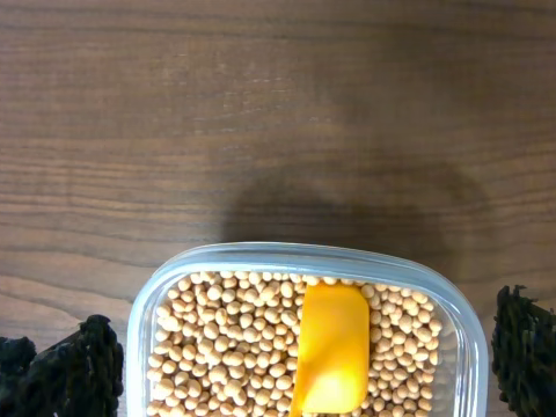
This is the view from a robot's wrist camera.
Advance the TCP 2 cm along its approach direction: would it remain short of the yellow scoop at pixel column 329, row 393?
A. Yes
B. No
A. Yes
What's the sideways correction so the jaws line up with the yellow scoop at pixel column 329, row 393? Give it in cm.
Right by 1.5 cm
For pointing straight at the yellow scoop at pixel column 329, row 393, is the needed shift up or down in the camera frame?
A. down
B. up
A. down
